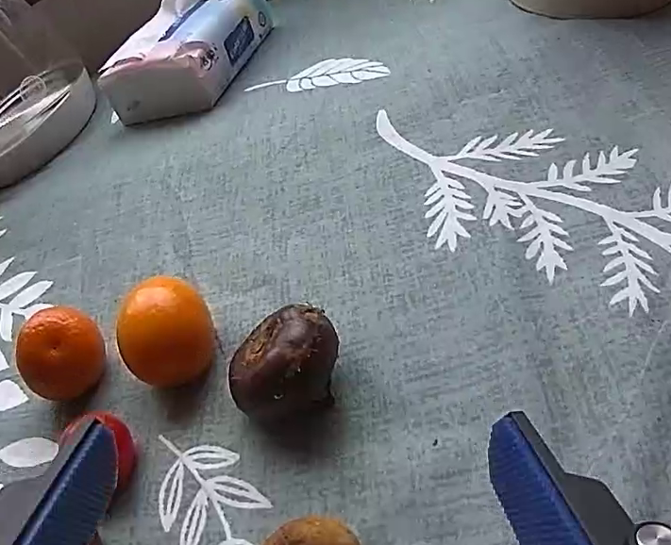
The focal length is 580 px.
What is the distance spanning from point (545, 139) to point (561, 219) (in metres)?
0.054

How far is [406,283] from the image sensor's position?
21.7cm

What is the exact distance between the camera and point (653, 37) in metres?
0.278

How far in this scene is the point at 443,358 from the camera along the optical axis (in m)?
0.189

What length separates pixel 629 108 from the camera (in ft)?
0.796

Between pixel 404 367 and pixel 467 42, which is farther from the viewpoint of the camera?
pixel 467 42

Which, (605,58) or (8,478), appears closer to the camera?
(8,478)

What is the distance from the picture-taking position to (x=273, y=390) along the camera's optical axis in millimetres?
174

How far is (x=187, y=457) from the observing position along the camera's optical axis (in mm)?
194

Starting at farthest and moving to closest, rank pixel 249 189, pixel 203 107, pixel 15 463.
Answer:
pixel 203 107 → pixel 249 189 → pixel 15 463

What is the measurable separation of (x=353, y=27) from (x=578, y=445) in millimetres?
353

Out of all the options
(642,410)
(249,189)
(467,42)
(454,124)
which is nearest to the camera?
(642,410)

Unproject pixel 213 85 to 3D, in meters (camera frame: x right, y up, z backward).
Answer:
(-0.084, 0.131, -0.386)

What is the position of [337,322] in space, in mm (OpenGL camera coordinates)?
(1, -19, -216)

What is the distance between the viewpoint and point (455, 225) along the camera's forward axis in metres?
0.227

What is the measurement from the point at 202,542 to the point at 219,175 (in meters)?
0.200

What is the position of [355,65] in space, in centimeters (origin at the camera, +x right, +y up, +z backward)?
(1.3, 13.1, -35.3)

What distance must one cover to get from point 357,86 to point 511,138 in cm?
11.3

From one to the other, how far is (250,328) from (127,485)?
0.078 metres

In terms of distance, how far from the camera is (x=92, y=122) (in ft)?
1.569

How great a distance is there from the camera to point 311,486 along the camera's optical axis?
0.566 ft

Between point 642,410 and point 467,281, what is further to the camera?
point 467,281

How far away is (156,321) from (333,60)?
24.1cm
